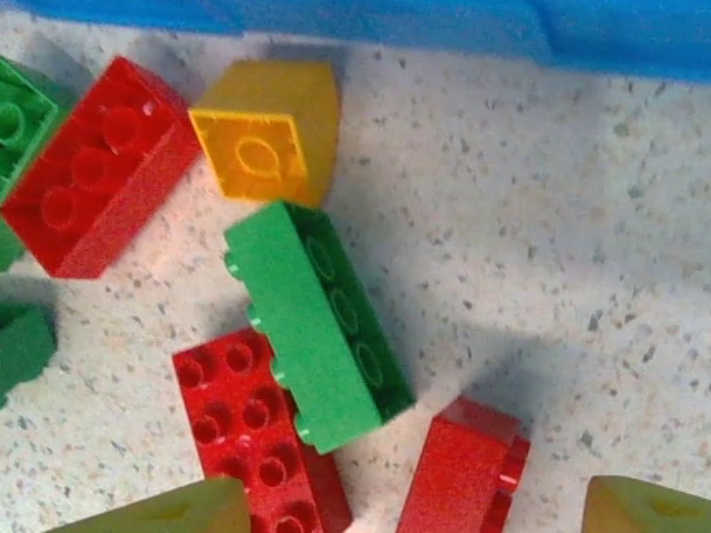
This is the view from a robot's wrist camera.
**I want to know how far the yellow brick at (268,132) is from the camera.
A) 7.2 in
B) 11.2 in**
A

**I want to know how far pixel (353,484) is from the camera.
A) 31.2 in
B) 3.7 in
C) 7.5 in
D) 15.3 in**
C

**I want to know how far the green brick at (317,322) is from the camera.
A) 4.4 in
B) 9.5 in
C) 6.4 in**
C

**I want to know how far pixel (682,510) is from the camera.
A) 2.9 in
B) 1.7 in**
A

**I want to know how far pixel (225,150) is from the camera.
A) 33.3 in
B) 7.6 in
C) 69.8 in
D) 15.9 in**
B

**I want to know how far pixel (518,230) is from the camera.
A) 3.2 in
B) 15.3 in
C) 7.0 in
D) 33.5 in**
C

